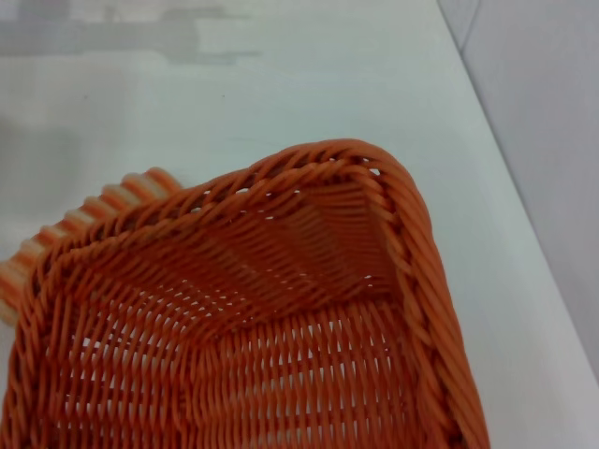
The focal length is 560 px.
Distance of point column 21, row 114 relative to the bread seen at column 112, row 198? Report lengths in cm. 16.6 centimetres
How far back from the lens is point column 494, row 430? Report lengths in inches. 13.8 inches
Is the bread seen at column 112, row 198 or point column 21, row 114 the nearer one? the bread seen at column 112, row 198
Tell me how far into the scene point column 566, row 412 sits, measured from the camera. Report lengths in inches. 14.3 inches
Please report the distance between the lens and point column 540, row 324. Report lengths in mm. 401 millimetres
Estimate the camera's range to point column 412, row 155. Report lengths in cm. 49.1 centimetres
